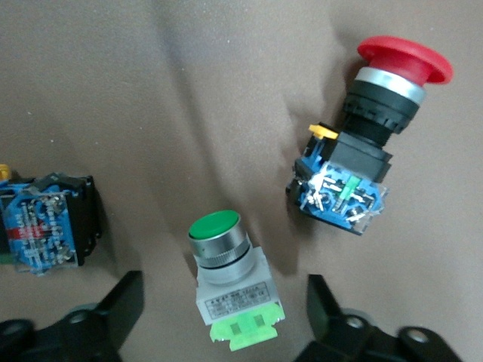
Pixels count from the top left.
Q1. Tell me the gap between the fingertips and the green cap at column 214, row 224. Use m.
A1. 0.054

